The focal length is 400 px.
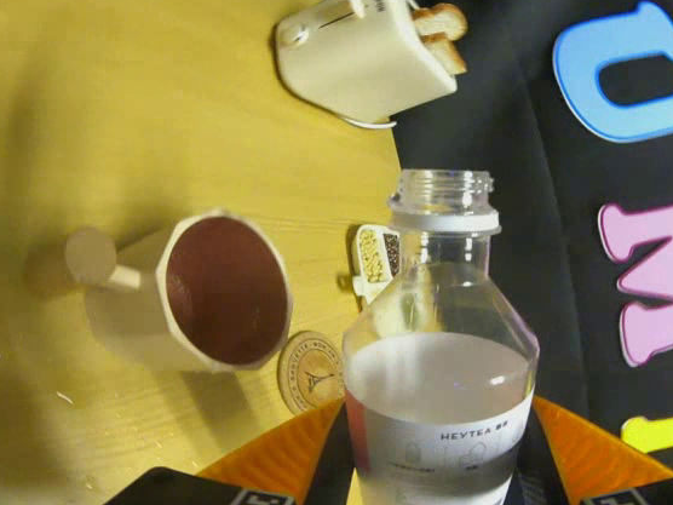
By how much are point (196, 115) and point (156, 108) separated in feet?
0.150

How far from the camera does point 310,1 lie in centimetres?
58.1

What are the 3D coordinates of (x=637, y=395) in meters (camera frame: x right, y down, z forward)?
(0.569, 0.344, 0.571)

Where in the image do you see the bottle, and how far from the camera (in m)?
(439, 369), 0.096 m

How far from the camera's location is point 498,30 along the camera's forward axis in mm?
631

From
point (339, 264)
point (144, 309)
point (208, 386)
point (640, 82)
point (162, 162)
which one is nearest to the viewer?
point (144, 309)

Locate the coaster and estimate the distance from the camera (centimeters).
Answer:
(312, 369), 30.9 centimeters

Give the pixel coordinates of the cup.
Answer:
(205, 292)

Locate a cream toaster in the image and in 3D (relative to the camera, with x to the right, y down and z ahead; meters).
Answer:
[363,50], at (0.016, -0.248, 0.378)

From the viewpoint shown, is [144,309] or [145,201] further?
[145,201]

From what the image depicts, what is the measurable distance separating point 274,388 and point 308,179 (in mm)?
262

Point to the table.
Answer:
(58, 92)

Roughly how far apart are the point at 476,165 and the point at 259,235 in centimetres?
61.8

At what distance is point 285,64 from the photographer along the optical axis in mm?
420

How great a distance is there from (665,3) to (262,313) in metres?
0.940

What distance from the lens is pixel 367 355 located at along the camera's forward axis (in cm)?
10.7

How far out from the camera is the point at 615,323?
1.927 feet

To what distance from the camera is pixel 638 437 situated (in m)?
0.571

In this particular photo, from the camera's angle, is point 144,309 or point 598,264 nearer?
point 144,309

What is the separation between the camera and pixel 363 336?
0.366ft

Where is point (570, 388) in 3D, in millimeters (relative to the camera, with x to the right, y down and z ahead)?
(442, 320, 642)

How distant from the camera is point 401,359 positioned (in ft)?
0.330
